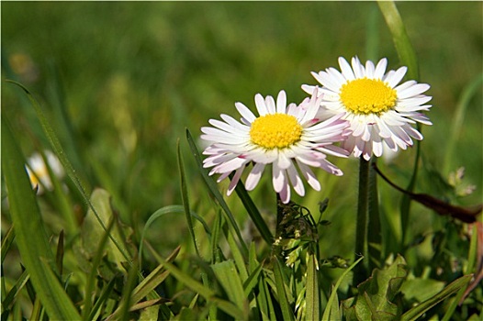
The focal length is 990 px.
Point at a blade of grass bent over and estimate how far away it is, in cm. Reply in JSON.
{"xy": [66, 162], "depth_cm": 16.6}
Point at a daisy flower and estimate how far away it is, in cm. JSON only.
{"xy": [275, 144], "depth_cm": 15.9}
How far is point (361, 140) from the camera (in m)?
0.165
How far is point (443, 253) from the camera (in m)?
0.206
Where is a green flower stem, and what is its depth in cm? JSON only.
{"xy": [362, 220], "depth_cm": 18.1}
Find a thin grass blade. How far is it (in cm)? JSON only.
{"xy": [216, 192], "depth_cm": 16.4}
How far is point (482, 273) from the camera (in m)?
0.186
